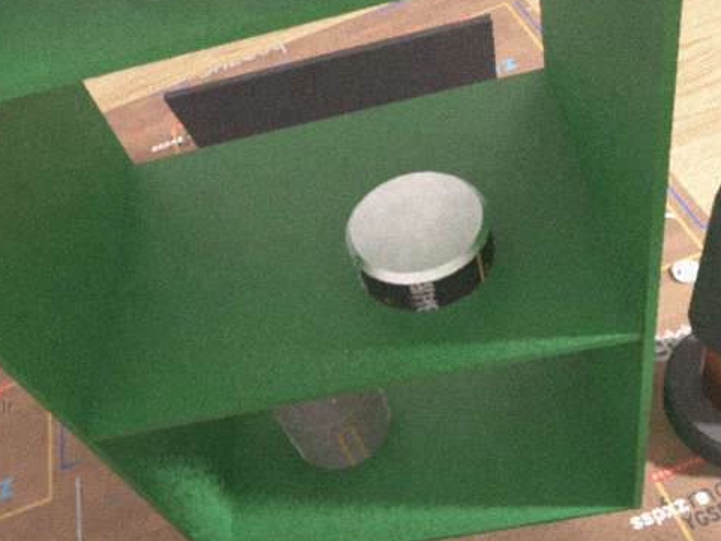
Say the depth of the surface at (331, 490). Approx. 66.4cm
Q: distance between the surface at (217, 122) and the can seen at (421, 241)? Approx. 39.5cm
What's the distance to the can seen at (421, 241) from the camera position? Approx. 44.9cm
I want to know how far the surface at (344, 513) is from the camera. Approx. 64.9cm
Along the viewing direction, how far away is the surface at (335, 325)? Approx. 47.1cm
